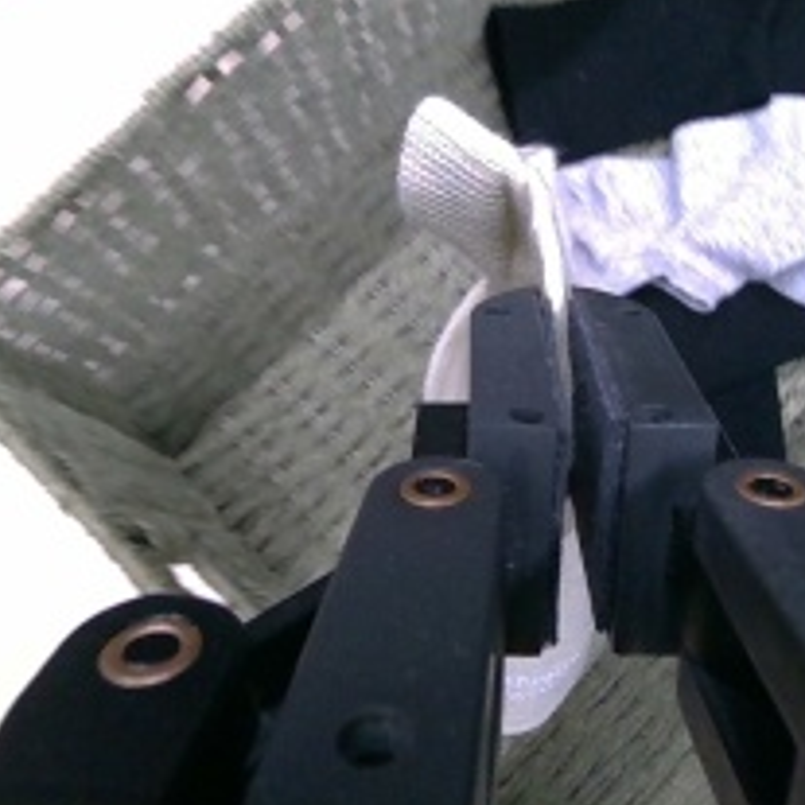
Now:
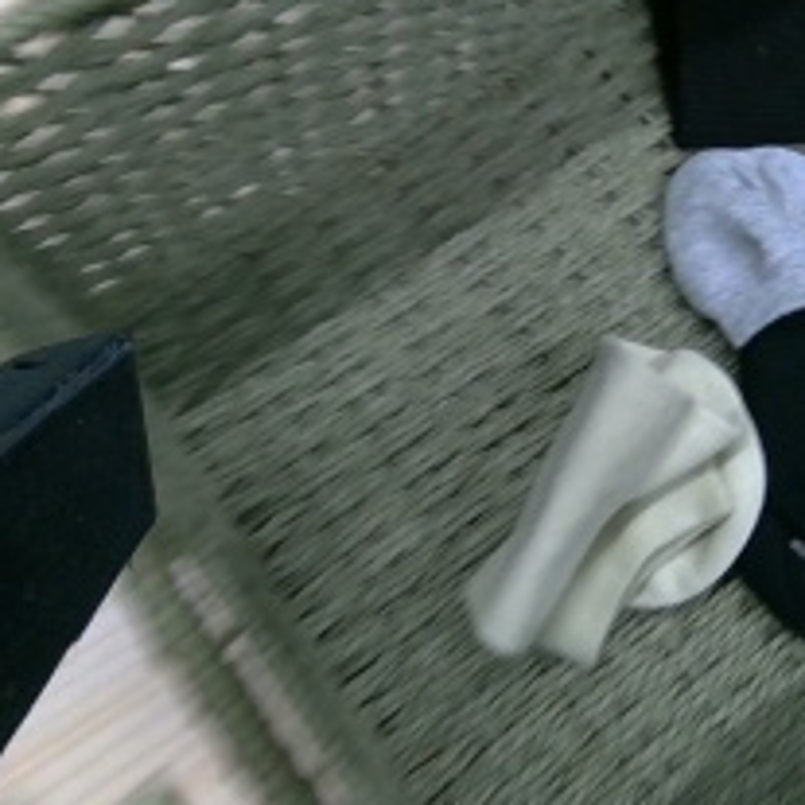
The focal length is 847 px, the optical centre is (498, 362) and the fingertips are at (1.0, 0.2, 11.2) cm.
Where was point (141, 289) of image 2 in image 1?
[133, 368]
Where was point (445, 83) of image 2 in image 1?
[330, 163]
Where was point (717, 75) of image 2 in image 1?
[546, 108]
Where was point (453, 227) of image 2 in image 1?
[359, 271]
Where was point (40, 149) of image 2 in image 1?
[36, 305]
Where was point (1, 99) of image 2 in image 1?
[3, 283]
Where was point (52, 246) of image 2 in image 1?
[61, 360]
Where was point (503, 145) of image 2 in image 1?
[387, 197]
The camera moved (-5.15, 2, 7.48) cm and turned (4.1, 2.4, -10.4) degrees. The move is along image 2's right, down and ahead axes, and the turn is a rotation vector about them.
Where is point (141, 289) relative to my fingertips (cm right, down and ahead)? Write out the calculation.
In image 1: (133, 368)
Lens distortion: small
Without the rotation = (133, 368) rotated by (-4.1, -2.4, 10.4) degrees = (90, 358)
Disparity in y = 358 − 289 = 69 px
Pixels from centre = 358 − 362 = -4 px
Depth = (focal length × move down − pixels from centre × move ahead) ÷ disparity = (847 × 2 − (-4) × 7.48) ÷ 69 = (1694 − (-29.92)) ÷ 69 = 1723.92 ÷ 69 = 25.0 cm
Right of the camera = (x − centre x) × depth ÷ focal length = (141 − 498) × 25.0 ÷ 847 = -10.5 cm
Down from the camera = (y − centre y) × depth ÷ focal length = (289 − 362) × 25.0 ÷ 847 = -2.2 cm
Offset = (right, down, depth) − fingertips = (-10.5, -2.2, 25.0) − (1.0, 0.2, 11.2) = (-11.5, -2.4, 13.8) cm
If I closed now, would that point be between the fingertips? no
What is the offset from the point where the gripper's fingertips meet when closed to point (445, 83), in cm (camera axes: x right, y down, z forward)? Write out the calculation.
In image 1: (330, 163)
Lens distortion: small
Without the rotation = (330, 163) rotated by (-4.1, -2.4, 10.4) degrees = (329, 194)
Disparity in x = 329 − 445 = -116 px
Pixels from centre = 329 − 498 = -169 px
Depth = (focal length × move right − pixels from centre × move ahead) ÷ disparity = (847 × (-5.15) − (-169) × 7.48) ÷ (-116) = (-4362.05 − (-1264.12)) ÷ (-116) = -3097.93 ÷ (-116) = 26.7 cm
Right of the camera = (x − centre x) × depth ÷ focal length = (445 − 498) × 26.7 ÷ 847 = -1.7 cm
Down from the camera = (y − centre y) × depth ÷ focal length = (83 − 362) × 26.7 ÷ 847 = -8.8 cm
Offset = (right, down, depth) − fingertips = (-1.7, -8.8, 26.7) − (1.0, 0.2, 11.2) = (-2.7, -9.0, 15.5) cm
If I closed now, would that point be between the fingertips? no
